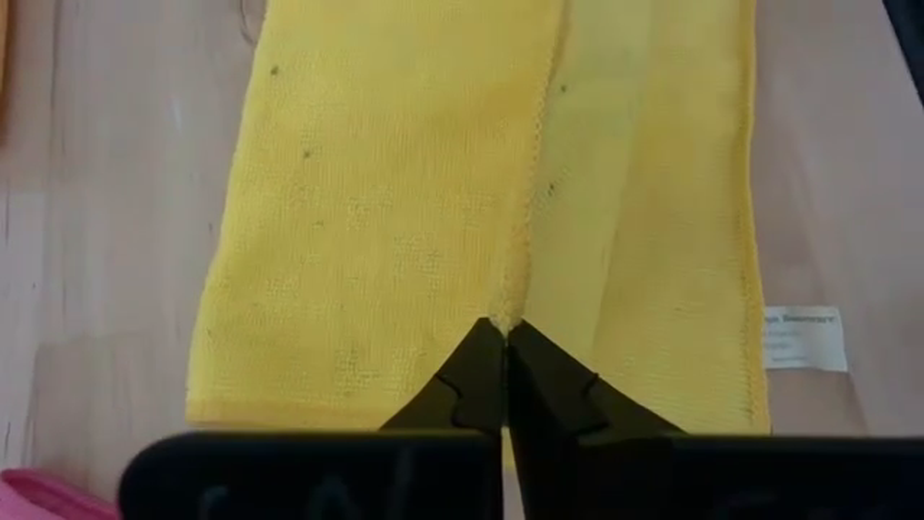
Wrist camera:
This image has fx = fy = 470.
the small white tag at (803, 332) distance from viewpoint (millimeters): 158
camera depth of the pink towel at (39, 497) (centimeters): 14.8
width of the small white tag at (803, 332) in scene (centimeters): 2.7
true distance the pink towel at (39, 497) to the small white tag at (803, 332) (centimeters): 25.7
